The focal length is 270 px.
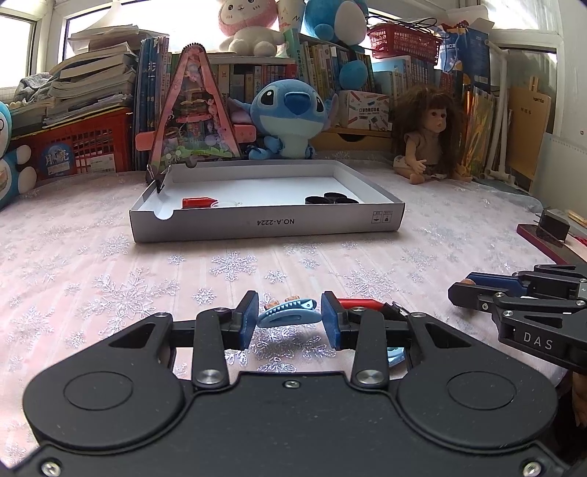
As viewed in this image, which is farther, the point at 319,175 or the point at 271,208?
the point at 319,175

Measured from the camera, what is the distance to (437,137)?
1.827 feet

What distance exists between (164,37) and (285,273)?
537 mm

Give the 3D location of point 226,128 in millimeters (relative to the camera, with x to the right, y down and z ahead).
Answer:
(-112, -177, 438)

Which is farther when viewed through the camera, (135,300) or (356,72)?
(356,72)

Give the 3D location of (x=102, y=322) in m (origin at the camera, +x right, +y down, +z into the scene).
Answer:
(-0.133, 0.064, 0.151)

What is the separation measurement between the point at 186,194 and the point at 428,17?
94.0 centimetres

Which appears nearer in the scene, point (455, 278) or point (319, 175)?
point (455, 278)

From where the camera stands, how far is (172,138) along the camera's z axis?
0.427 m

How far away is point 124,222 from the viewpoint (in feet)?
0.933

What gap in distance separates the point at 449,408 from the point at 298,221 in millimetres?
239

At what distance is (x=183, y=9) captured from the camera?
536mm

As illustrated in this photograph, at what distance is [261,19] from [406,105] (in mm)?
411

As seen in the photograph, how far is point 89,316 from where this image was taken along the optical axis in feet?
0.501

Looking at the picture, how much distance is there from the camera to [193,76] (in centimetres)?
38.5

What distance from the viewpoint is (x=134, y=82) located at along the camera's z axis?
434 mm

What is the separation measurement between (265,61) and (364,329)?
0.598 m

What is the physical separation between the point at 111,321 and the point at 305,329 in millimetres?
136

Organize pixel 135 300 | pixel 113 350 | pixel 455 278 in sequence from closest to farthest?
pixel 113 350, pixel 135 300, pixel 455 278

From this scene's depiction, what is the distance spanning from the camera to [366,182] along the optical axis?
388 mm

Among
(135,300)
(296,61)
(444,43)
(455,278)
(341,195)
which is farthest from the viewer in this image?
(444,43)

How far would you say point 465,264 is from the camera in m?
0.252

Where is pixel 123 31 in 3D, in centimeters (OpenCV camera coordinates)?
(-35.5, -42.1, 37.5)
